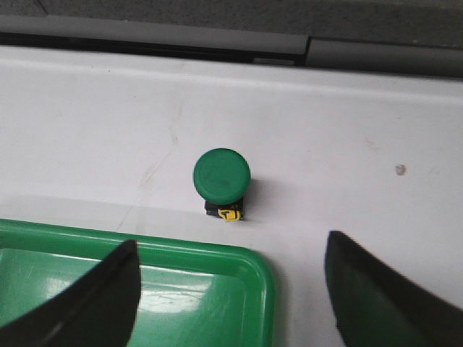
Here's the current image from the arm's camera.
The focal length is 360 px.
[INFO] true width of the green button located at column 221, row 173: 3.7 centimetres.
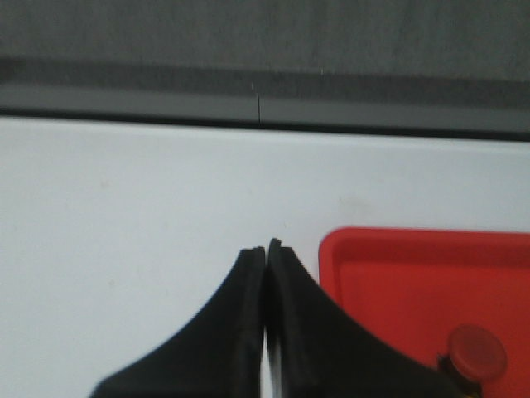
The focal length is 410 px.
[INFO] true width of the red button located at column 477, row 354: 3.8 centimetres.
